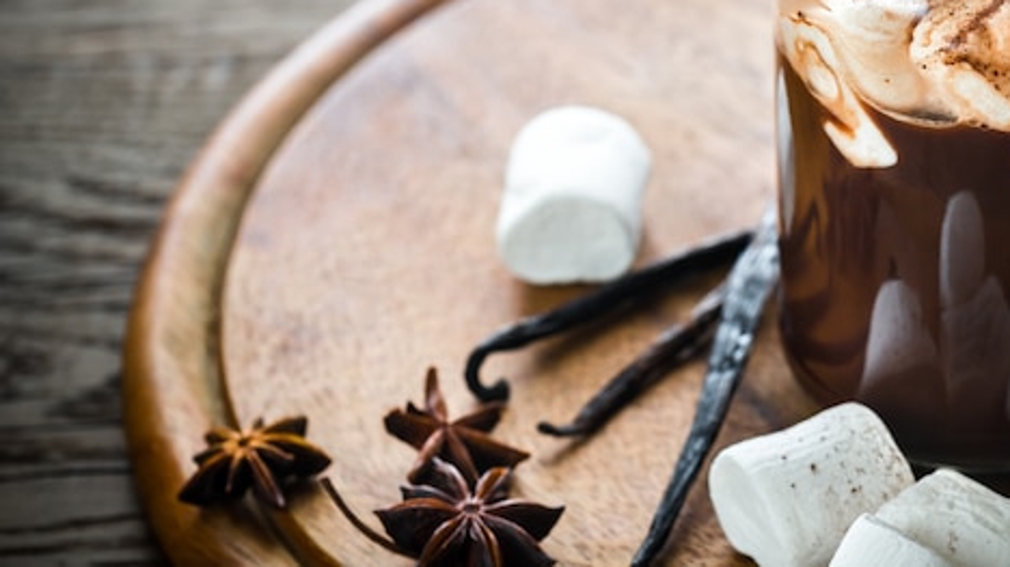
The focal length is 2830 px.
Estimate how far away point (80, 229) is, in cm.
64.6
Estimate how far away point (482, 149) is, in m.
0.61
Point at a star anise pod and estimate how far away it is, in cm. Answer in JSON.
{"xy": [253, 462], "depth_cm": 52.0}
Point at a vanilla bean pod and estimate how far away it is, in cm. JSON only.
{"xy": [596, 307], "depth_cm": 56.2}
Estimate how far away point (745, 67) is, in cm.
62.7
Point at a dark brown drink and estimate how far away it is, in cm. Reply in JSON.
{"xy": [983, 268], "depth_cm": 50.0}
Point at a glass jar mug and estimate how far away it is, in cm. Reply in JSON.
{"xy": [983, 123], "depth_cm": 48.0}
